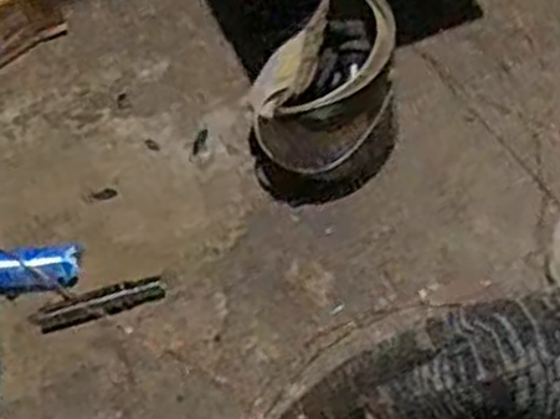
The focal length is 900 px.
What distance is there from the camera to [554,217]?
2.966ft

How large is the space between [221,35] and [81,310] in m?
0.360

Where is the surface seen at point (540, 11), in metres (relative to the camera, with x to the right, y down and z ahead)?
(0.304, -0.231, 1.032)

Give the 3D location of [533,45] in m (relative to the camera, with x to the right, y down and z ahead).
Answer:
(0.288, -0.187, 1.010)

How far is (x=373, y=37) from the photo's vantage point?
88.7cm

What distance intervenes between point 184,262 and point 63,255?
595 mm

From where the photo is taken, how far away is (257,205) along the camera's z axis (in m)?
0.952

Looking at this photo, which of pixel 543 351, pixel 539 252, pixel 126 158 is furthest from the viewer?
pixel 126 158

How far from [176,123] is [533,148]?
15.41 inches

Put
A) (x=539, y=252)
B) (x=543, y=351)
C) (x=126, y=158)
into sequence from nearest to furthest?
1. (x=543, y=351)
2. (x=539, y=252)
3. (x=126, y=158)

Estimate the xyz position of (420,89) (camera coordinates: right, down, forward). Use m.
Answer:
(0.156, -0.133, 0.993)

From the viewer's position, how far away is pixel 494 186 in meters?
0.936

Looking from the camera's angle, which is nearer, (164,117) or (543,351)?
(543,351)

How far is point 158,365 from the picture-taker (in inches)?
34.69

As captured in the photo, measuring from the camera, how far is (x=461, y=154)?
0.958 meters

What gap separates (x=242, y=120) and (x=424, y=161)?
0.674 ft

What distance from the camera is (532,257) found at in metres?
0.884

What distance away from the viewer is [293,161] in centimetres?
91.5

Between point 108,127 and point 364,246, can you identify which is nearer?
point 364,246

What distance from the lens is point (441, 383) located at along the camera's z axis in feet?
1.118

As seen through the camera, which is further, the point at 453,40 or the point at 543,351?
the point at 453,40

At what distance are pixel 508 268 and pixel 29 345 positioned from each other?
1.558ft

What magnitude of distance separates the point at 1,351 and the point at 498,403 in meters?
0.666
